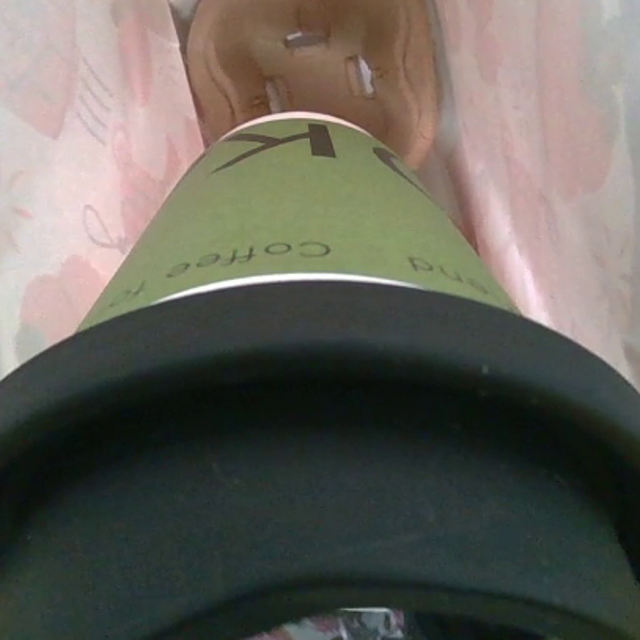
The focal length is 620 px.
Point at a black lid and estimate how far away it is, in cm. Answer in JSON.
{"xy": [227, 464], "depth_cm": 5.0}
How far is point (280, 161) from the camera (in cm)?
9.8
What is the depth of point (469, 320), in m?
0.06
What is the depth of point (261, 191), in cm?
8.6
